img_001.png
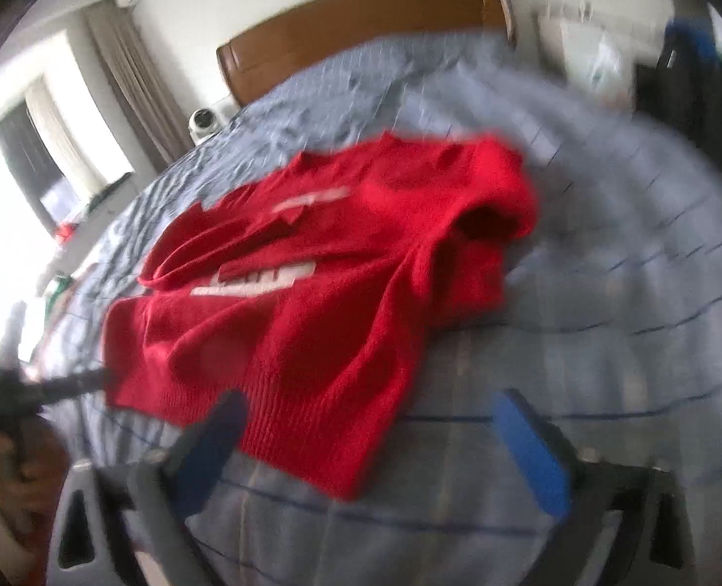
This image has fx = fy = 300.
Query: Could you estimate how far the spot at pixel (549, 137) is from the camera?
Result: ~0.248 m
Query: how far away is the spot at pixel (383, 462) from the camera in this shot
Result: ~0.120 m
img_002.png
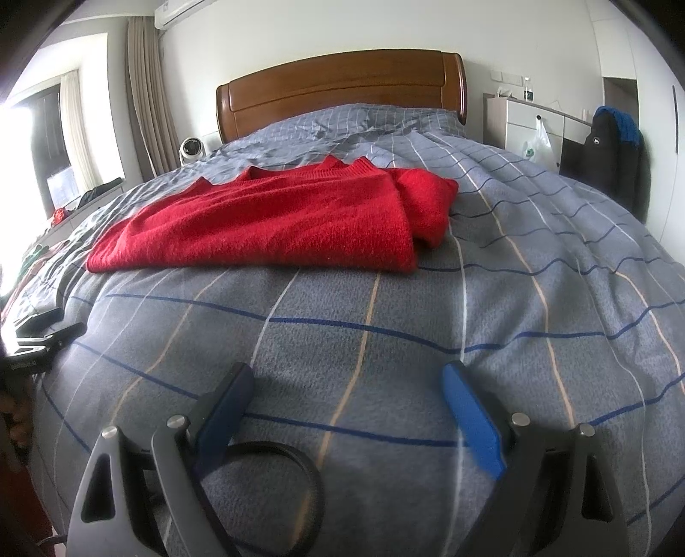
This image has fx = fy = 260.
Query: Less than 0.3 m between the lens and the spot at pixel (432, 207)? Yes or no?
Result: yes
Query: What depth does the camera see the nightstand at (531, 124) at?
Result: ~0.936 m
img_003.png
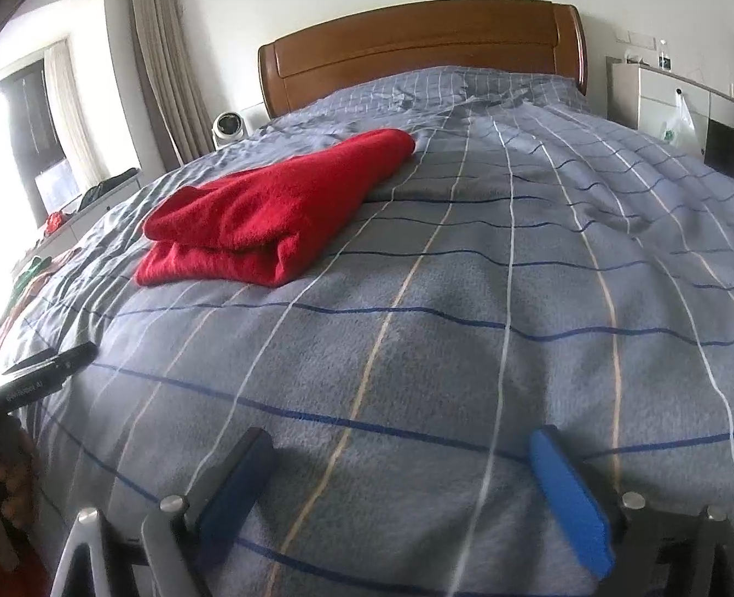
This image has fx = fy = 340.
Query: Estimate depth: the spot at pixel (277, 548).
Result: ~0.069 m
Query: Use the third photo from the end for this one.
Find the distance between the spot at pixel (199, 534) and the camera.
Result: ~0.112 m
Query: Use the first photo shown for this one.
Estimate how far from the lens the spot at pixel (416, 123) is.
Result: ~0.385 m
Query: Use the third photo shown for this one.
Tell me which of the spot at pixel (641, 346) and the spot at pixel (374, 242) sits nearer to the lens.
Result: the spot at pixel (641, 346)
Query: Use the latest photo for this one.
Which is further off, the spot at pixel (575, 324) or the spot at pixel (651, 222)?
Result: the spot at pixel (651, 222)
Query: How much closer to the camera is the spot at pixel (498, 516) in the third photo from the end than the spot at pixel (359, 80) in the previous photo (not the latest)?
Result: 1.154 m
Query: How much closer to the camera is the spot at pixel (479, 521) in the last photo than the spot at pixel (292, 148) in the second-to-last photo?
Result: 0.679 m
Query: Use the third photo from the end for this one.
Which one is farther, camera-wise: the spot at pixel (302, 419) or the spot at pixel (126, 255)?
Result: the spot at pixel (126, 255)
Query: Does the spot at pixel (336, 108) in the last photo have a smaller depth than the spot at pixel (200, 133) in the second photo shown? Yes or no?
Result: yes
